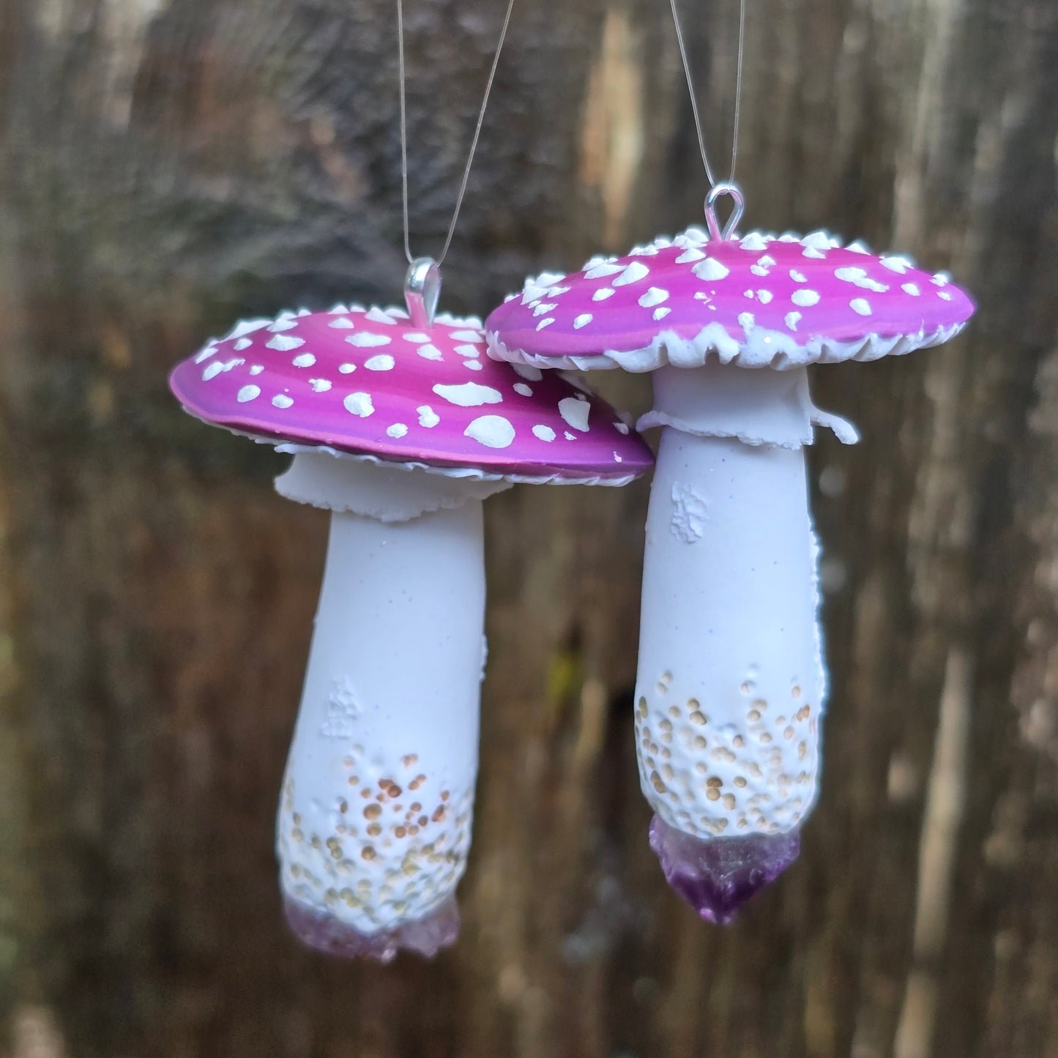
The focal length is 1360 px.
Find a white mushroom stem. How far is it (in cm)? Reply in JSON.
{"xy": [386, 708], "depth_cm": 15.7}
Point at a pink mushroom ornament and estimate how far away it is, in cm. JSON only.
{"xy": [729, 508], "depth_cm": 14.3}
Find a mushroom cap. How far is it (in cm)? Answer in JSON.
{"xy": [727, 308], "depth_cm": 12.7}
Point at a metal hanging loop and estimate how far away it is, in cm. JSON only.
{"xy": [422, 291], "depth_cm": 15.6}
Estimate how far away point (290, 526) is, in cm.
20.2
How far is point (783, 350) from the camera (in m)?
0.127
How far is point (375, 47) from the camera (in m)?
0.185
